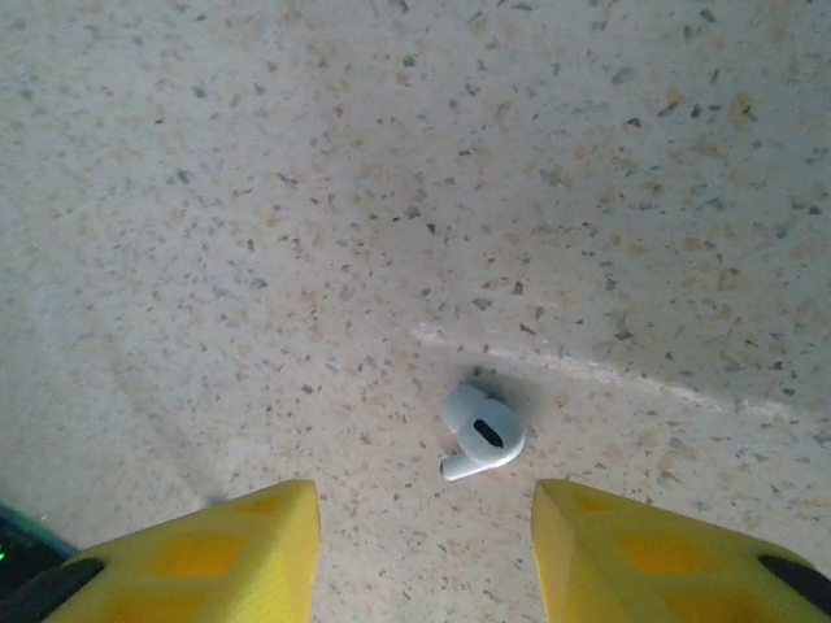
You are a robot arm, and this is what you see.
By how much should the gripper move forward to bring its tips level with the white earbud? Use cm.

3.1

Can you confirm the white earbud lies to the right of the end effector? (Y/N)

Y.

